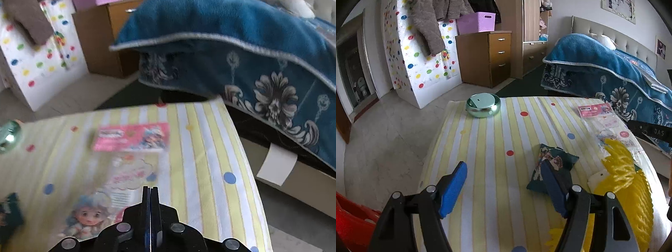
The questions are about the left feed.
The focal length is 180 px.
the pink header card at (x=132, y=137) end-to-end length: 9.4 cm
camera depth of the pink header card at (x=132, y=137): 20.8 cm
